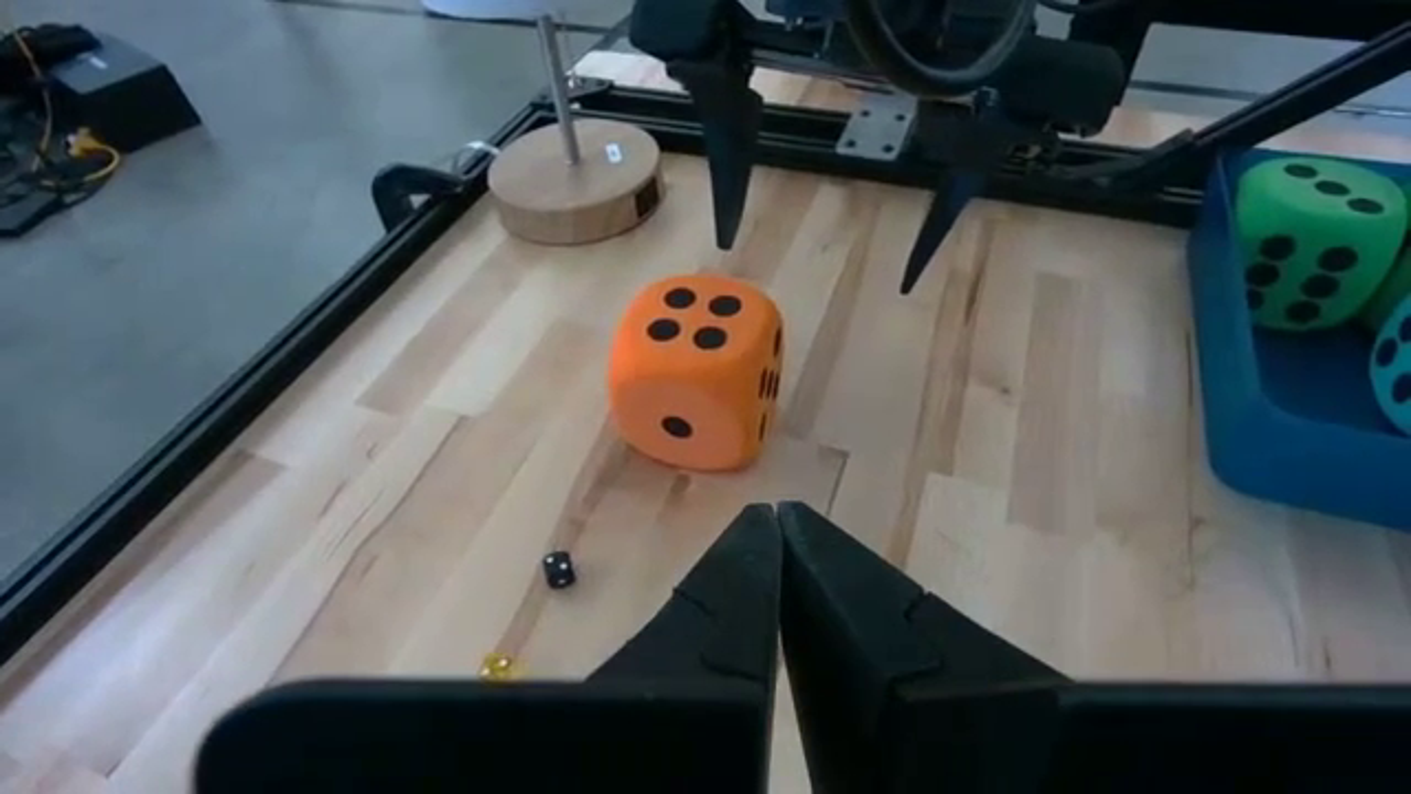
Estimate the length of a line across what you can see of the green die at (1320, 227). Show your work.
True span ≈ 10.1 cm
Endpoints: (1320, 159), (1320, 327)
Span in pixels = 327 - 159 = 168 px
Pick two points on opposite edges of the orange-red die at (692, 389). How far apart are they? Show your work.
True span ≈ 10.6 cm
Endpoints: (685, 468), (703, 275)
Span in pixels = √((703 - 685)² + (468 - 275)²) = 194 px
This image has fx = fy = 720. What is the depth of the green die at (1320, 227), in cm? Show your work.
Depth = focal length · true span / span in pixels = 720 · 10.1 / 168 = 43.3 cm
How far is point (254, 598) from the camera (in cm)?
36.7
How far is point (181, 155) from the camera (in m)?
2.650
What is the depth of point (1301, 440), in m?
0.331
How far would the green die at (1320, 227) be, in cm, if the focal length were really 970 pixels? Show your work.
Depth = focal length · true span / span in pixels = 970 · 10.1 / 168 = 58.3 cm
